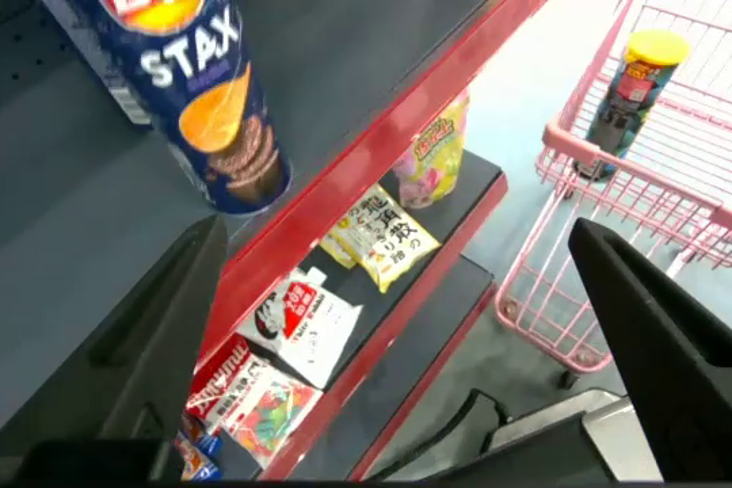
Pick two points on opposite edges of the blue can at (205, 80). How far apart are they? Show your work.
Real size ~ 6.1 cm
Endpoints: (150, 117), (246, 53)
Size in the image = sqrt((246 - 150)**2 + (117 - 53)**2) = 115 px
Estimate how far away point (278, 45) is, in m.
0.40
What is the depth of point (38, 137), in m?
0.38
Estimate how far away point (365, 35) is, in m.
0.39
